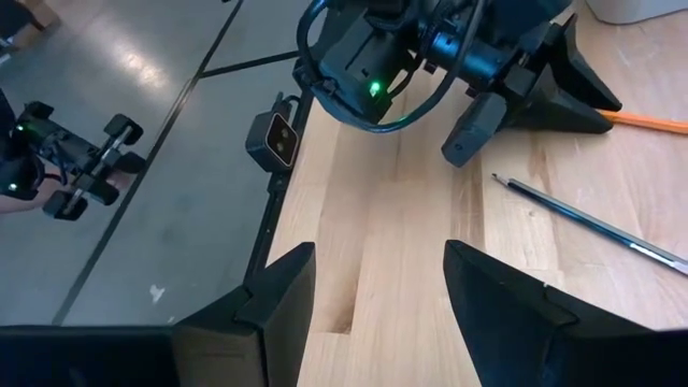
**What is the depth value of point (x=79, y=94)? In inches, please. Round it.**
About 119 in

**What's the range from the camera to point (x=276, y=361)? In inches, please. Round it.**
About 3 in

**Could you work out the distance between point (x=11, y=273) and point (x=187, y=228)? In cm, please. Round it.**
About 124 cm

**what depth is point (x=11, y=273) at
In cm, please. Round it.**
About 195 cm

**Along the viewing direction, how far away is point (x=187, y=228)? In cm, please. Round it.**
About 161 cm

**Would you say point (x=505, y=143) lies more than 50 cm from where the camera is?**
No

